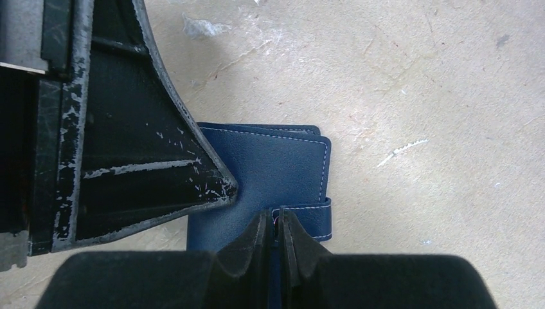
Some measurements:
Can you tell me which is farther away, point [2, 134] or point [155, 205]? Reply in plain English.
=> The farther one is point [155, 205].
How much more distant from the viewpoint is point [470, 51] than point [62, 217]? Reply in plain English.
=> Approximately 98mm.
I want to know how far point [264, 189] is from the camera. Reply in plain English.
=> Looks like 159mm.
How far into the scene is point [470, 180], counting from the camera? Reply in plain English.
=> 175mm, roughly.
What depth does the camera see point [47, 46] at? Reply in plain English.
=> Roughly 65mm.
